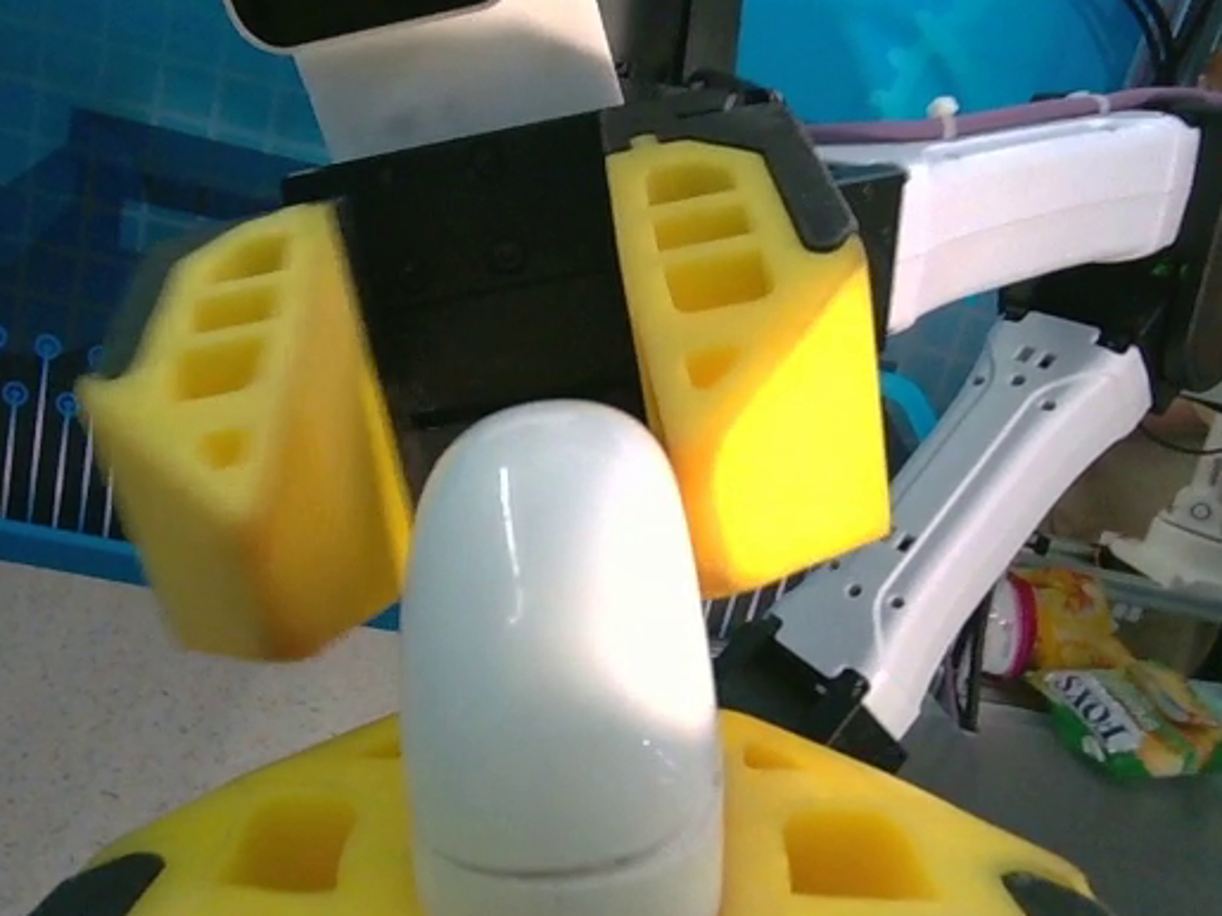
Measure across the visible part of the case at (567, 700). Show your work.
Physical span ~ 2.0 cm
Opposite edges: (402, 700), (715, 700)
Span in pixels = 715 - 402 = 313 px
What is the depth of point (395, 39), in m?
0.15
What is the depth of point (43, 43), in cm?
59.3
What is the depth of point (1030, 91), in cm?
66.2
